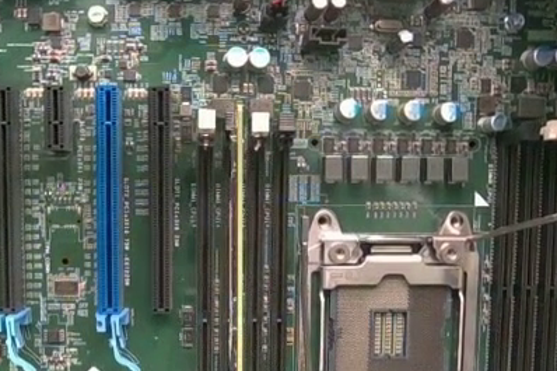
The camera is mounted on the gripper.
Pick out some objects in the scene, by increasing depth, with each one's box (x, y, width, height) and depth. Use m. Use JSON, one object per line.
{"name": "black expansion slot", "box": [43, 85, 31, 69], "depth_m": 0.216}
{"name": "black expansion slot", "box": [148, 87, 27, 227], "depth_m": 0.223}

